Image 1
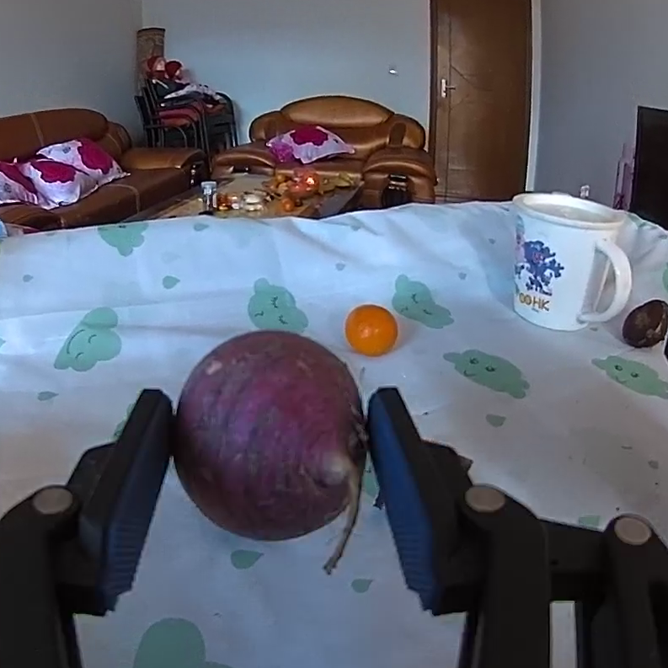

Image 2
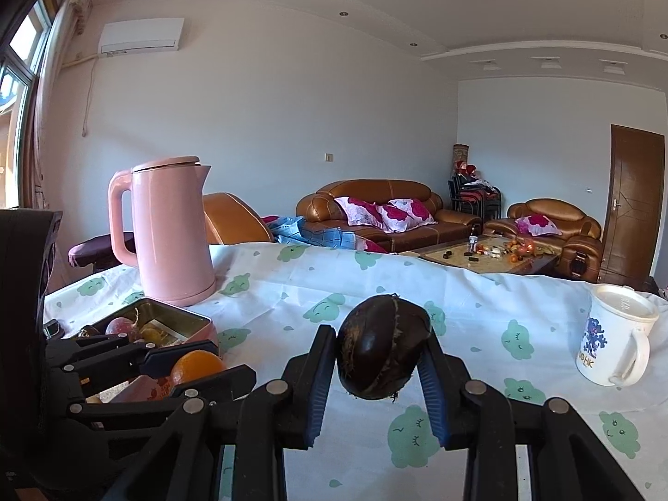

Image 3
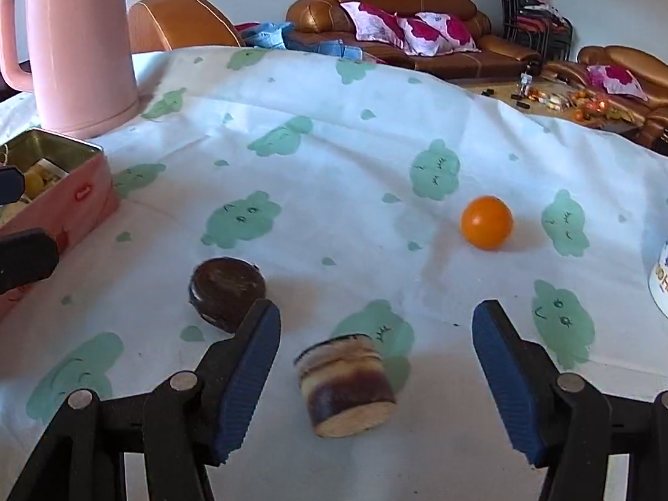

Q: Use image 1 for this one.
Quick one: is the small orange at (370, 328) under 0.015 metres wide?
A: no
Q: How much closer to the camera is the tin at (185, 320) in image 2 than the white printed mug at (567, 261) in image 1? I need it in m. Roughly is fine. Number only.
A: 0.07
